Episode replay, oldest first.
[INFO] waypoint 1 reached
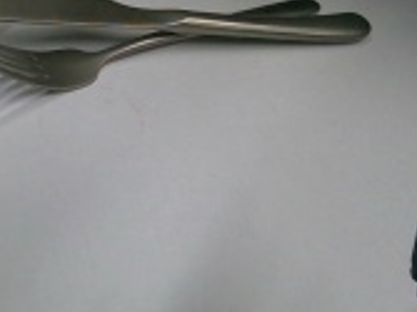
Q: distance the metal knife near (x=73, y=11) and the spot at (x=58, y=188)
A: It comes to 0.079 m.
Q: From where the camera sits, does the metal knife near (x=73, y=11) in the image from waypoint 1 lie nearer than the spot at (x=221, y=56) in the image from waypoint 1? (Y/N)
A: Y
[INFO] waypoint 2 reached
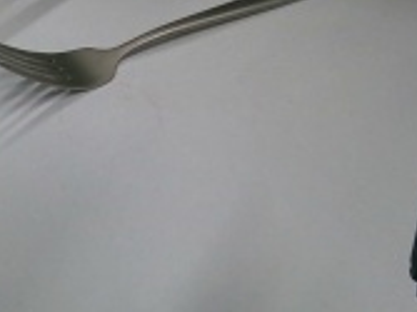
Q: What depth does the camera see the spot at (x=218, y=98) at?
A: Estimated at 0.227 m.
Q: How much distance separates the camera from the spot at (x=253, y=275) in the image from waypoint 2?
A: The camera is 0.177 m from the spot at (x=253, y=275) in the image from waypoint 2.
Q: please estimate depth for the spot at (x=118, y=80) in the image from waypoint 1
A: Estimated at 0.219 m.
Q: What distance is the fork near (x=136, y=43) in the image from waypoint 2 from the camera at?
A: That's 0.232 m.
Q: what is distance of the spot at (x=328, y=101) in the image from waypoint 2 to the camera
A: About 0.243 m.
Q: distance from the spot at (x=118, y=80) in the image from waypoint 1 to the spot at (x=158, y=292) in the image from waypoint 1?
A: It's about 0.093 m.
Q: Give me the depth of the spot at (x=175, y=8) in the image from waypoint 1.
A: Estimated at 0.238 m.
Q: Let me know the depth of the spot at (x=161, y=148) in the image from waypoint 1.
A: 0.202 m.
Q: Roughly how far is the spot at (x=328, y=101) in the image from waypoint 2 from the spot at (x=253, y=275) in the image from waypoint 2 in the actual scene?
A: That's roughly 0.096 m.
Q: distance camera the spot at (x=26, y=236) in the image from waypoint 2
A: Approximately 0.164 m.
